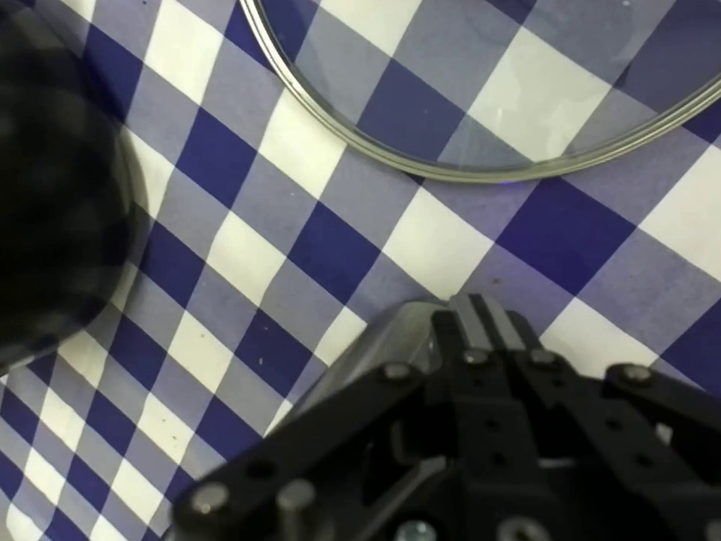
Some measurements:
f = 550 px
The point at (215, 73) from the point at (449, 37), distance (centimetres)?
13.4 centimeters
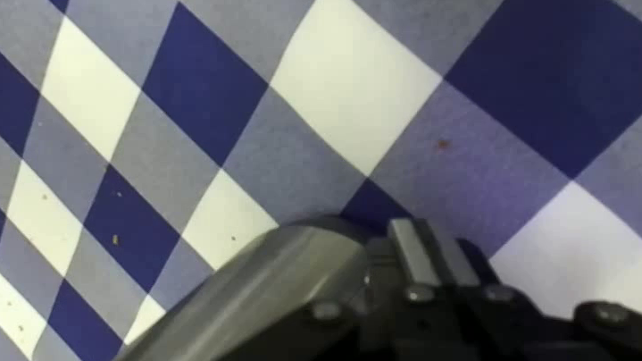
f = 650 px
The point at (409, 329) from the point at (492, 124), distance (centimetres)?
9.0 centimeters
